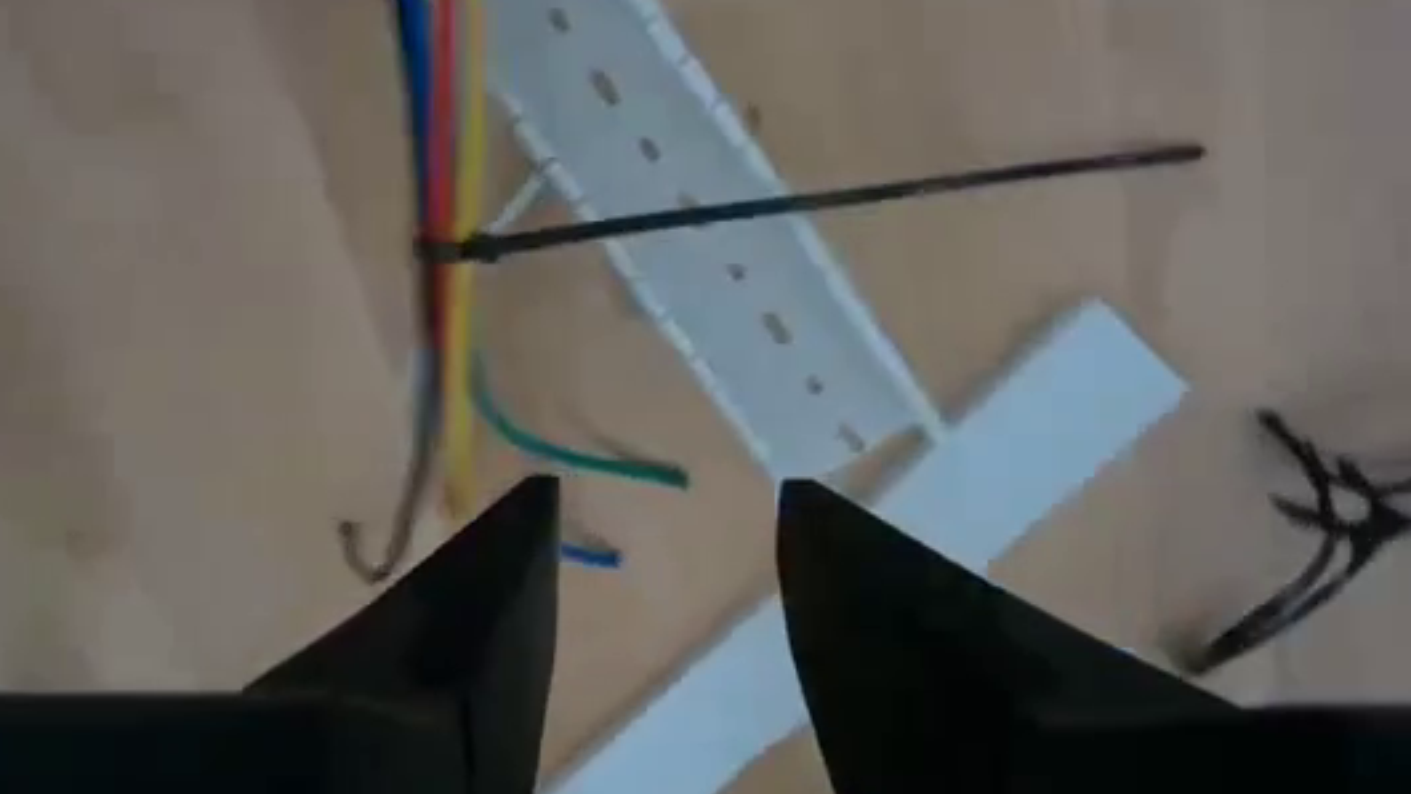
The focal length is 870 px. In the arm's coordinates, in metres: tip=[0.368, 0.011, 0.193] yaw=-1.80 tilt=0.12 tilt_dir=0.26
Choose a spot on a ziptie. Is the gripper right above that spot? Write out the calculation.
Ziptie: pixel (850, 195)
Spot straight below the gripper: (663, 275)
Gap right in the picture ≈ 0.062 m
Gap up in the picture ≈ 0.029 m
Picture right, in the arm's axes = (cos(yaw), sin(yaw)) = (cos(-1.80), sin(-1.80)) = (-0.227, -0.974)
Picture up, in the arm's axes = (-sin(yaw), cos(yaw)) = (0.974, -0.227)
Move = gap right · picture right + gap up · picture up = 0.062 · (-0.227, -0.974) + 0.029 · (0.974, -0.227) = (0.014, -0.067) m
New position = tip + move = (0.368, 0.011) + (0.014, -0.067) = (0.382, -0.056) m
Distance to move = √(0.014² + (-0.067)²) = 0.068 m
Lined up (within 0.02 m)? 0.068 ≥ 0.02, so no
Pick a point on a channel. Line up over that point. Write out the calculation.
Channel: pixel (717, 281)
Spot straight below the gripper: (663, 275)
Gap right in the picture ≈ 0.019 m
Gap up in the picture ≈ -0.001 m
Picture right, in the arm's axes = (cos(yaw), sin(yaw)) = (cos(-1.80), sin(-1.80)) = (-0.227, -0.974)
Picture up, in the arm's axes = (-sin(yaw), cos(yaw)) = (0.974, -0.227)
Move = gap right · picture right + gap up · picture up = 0.019 · (-0.227, -0.974) + (-0.001) · (0.974, -0.227) = (-0.005, -0.018) m
New position = tip + move = (0.368, 0.011) + (-0.005, -0.018) = (0.363, -0.007) m
Distance to move = √((-0.005)² + (-0.018)²) = 0.019 m
Lined up to begin with (within 0.02 m)? 0.019 < 0.02, so yes
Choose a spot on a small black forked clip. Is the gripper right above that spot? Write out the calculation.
Small black forked clip: pixel (1329, 534)
Spot straight below the gripper: (663, 275)
Gap right in the picture ≈ 0.242 m
Gap up in the picture ≈ -0.089 m
Picture right, in the arm's axes = (cos(yaw), sin(yaw)) = (cos(-1.80), sin(-1.80)) = (-0.227, -0.974)
Picture up, in the arm's axes = (-sin(yaw), cos(yaw)) = (0.974, -0.227)
Move = gap right · picture right + gap up · picture up = 0.242 · (-0.227, -0.974) + (-0.089) · (0.974, -0.227) = (-0.142, -0.216) m
New position = tip + move = (0.368, 0.011) + (-0.142, -0.216) = (0.226, -0.205) m
Distance to move = √((-0.142)² + (-0.216)²) = 0.258 m
Lined up (within 0.02 m)? 0.258 ≥ 0.02, so no
